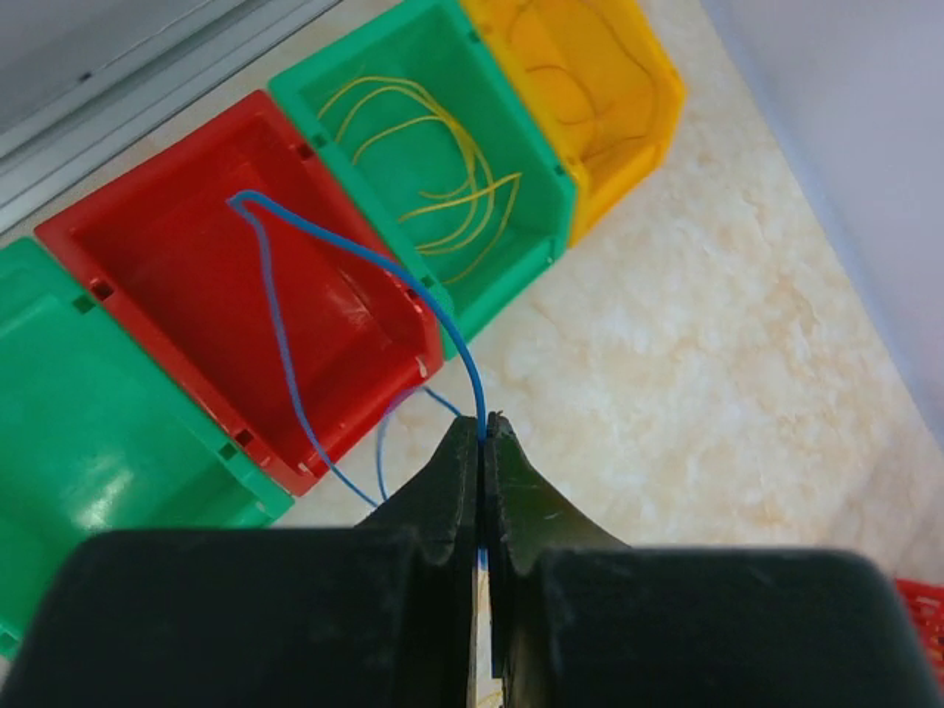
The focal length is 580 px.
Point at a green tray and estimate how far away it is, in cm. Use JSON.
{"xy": [424, 43], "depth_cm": 33.6}
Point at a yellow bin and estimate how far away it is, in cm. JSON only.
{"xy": [584, 62], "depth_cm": 42.5}
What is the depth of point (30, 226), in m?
0.30
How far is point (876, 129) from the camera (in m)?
0.50
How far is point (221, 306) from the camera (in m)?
0.34
